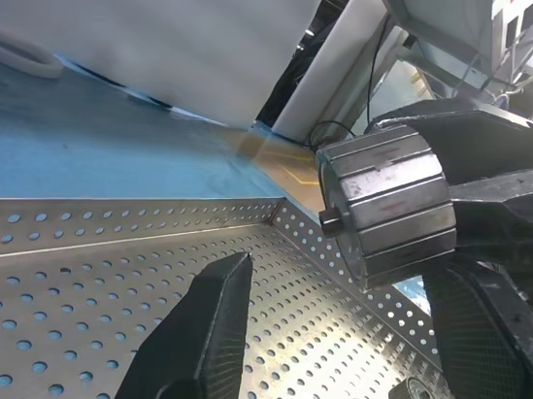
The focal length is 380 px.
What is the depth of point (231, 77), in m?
0.705
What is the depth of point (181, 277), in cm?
28.5
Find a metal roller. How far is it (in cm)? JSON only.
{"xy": [389, 217], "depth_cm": 7.8}
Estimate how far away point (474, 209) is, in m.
0.081
